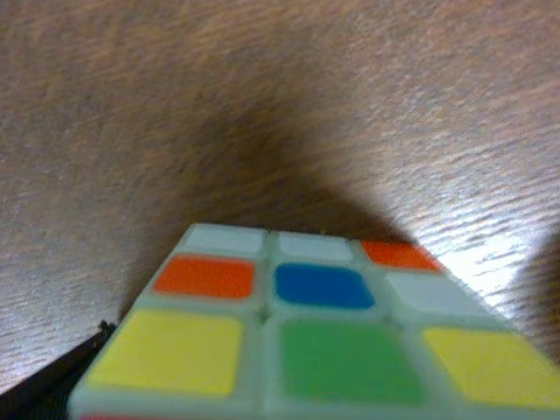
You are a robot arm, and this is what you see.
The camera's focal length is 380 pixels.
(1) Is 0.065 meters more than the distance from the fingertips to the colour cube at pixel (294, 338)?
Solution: yep
